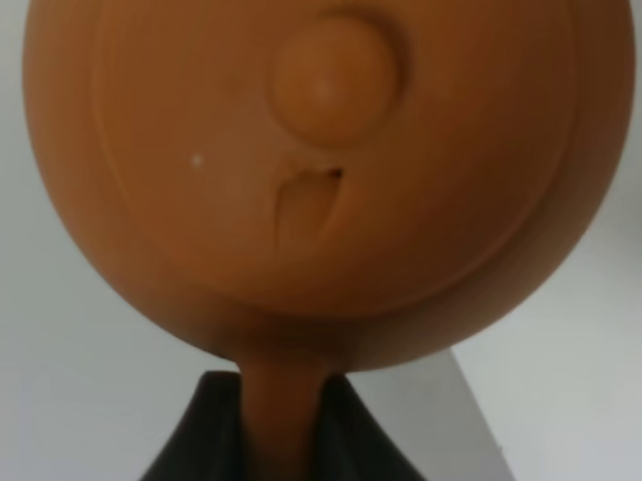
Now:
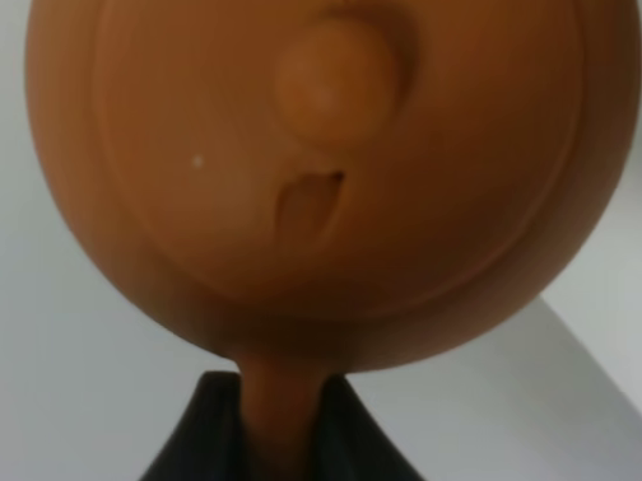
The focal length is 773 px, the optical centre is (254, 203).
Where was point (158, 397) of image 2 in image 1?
[27, 287]
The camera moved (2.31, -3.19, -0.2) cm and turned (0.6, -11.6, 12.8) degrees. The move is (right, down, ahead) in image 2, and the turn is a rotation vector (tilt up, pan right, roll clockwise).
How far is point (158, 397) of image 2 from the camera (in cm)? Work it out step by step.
Match in image 1: (27, 287)
Lens distortion: small
With the camera's turn undone = (27, 287) rotated by (-0.6, 11.6, -12.8) degrees = (212, 322)
Shift in y = 322 − 397 = -75 px
Pixels from centre = 322 − 203 = 119 px
Depth = (focal length × move down − pixels from centre × move ahead) ÷ shift = (773 × (-3.19) − 119 × (-0.2)) ÷ (-75) = (-2465.87 − (-23.8)) ÷ (-75) = -2442.07 ÷ (-75) = 32.6 cm
